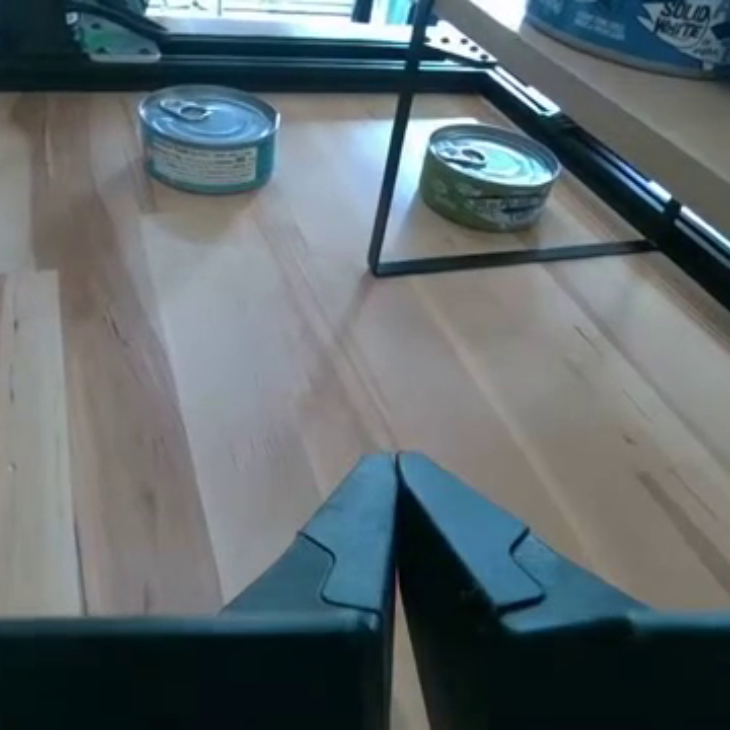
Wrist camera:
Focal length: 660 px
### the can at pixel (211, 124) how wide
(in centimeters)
I'd estimate 8 centimeters.

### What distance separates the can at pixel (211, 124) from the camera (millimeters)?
Maybe 400 millimeters.

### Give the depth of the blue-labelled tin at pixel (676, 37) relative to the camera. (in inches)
Looks like 8 inches.

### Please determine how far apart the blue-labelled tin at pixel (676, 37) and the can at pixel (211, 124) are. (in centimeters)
Somewhere around 27 centimeters.

